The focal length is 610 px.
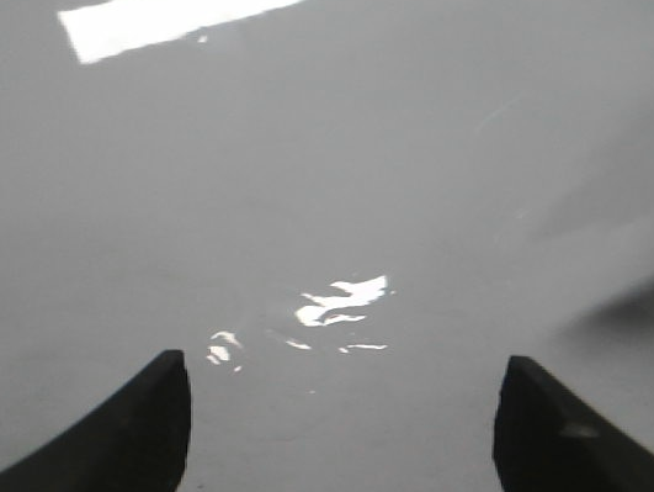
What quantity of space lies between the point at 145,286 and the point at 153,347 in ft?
0.073

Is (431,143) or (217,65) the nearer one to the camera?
(217,65)

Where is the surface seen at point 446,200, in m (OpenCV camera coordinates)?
(0.052, -0.020, 0.261)

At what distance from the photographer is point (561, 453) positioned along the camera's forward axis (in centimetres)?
8.9

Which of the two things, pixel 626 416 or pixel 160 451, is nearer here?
pixel 160 451

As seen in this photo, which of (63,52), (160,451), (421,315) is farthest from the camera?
(421,315)

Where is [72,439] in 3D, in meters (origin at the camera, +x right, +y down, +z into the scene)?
(-0.033, 0.025, 0.082)

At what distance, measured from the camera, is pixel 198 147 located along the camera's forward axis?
0.775 ft

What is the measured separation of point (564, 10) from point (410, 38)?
0.263 feet

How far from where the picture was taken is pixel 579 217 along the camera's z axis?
277 mm

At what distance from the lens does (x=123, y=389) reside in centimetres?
9.6

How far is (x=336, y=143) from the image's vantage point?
0.250 metres

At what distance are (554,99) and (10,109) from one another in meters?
0.226

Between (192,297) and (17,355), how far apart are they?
0.201ft

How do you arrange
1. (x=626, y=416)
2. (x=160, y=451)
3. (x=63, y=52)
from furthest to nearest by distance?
(x=626, y=416), (x=63, y=52), (x=160, y=451)

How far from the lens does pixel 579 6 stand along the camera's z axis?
11.11 inches

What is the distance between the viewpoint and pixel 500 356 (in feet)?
0.866

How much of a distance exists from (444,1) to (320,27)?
0.059m

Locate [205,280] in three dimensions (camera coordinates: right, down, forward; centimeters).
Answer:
(-4.7, 1.3, 23.5)

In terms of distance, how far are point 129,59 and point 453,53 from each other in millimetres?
136

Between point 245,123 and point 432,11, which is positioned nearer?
point 245,123

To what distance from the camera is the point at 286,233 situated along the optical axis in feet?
0.797

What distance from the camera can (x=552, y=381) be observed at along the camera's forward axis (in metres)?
0.104
